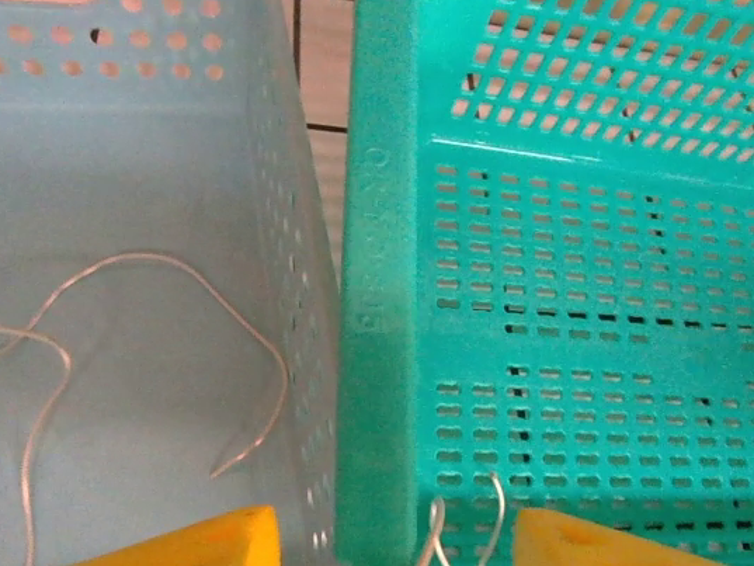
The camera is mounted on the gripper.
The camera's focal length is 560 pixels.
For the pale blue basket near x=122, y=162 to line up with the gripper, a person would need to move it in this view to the right.
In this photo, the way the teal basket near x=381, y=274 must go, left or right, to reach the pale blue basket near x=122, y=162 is left.
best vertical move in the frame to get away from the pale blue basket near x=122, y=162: down
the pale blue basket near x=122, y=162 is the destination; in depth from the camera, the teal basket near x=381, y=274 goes farther
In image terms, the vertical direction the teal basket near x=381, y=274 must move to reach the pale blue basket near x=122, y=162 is up.
